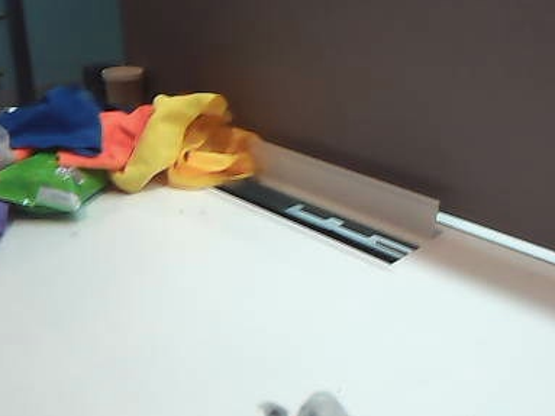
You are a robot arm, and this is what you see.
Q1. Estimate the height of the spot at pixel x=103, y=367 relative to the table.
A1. 0.0 cm

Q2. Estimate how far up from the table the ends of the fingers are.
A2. 34.0 cm

